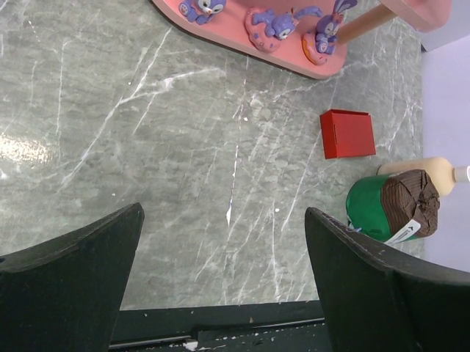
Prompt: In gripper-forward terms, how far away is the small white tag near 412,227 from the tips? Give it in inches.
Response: 5.7 in

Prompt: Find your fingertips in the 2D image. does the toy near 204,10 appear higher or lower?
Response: higher

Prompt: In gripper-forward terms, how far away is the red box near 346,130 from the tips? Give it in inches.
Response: 12.4 in

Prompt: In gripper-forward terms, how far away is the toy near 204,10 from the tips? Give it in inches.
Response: 10.4 in

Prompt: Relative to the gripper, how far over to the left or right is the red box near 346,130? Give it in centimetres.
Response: 20.5 cm to the right

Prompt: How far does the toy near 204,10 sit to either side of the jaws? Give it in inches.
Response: 1.2 in to the left

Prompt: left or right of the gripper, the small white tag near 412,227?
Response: right

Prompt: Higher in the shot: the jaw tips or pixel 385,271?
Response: the jaw tips

